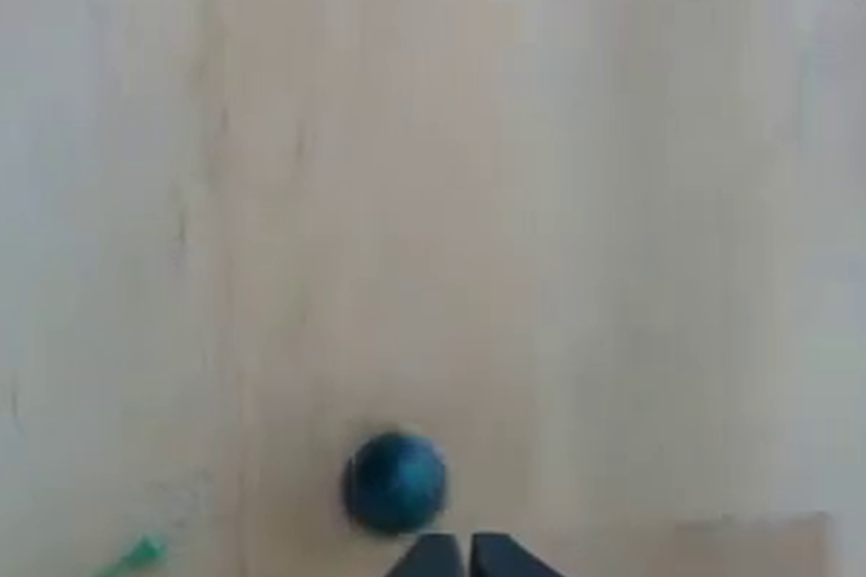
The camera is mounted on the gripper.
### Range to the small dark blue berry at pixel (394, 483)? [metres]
The camera is 0.136 metres from the small dark blue berry at pixel (394, 483).

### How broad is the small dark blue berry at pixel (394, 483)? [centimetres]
Around 1.5 centimetres, I'd say.

